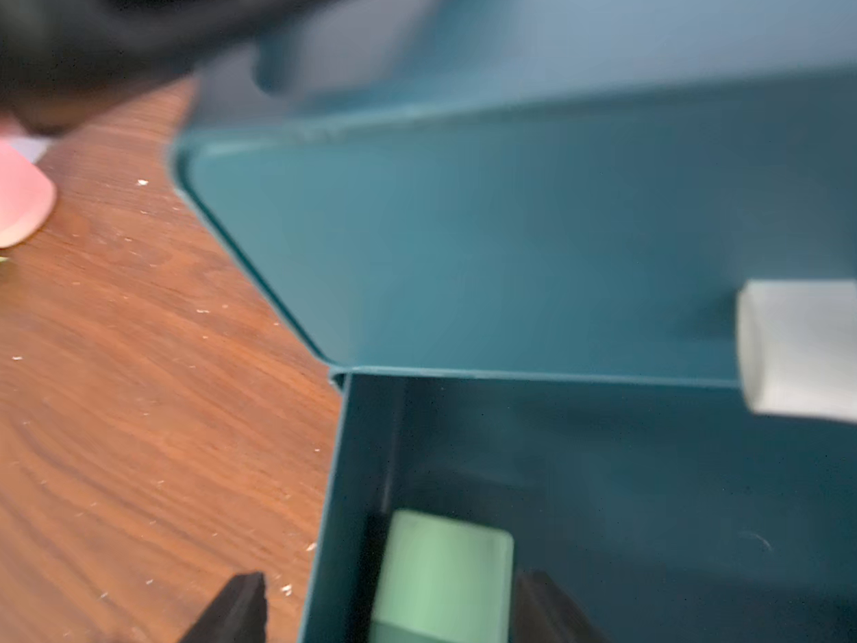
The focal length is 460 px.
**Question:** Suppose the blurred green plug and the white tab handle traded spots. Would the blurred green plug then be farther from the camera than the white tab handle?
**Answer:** No.

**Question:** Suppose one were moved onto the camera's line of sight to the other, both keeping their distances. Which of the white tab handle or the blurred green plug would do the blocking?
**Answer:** The white tab handle.

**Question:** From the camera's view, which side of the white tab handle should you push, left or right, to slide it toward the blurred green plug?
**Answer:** Right.

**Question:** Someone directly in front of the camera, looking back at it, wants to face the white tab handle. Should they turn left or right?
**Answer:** Left.

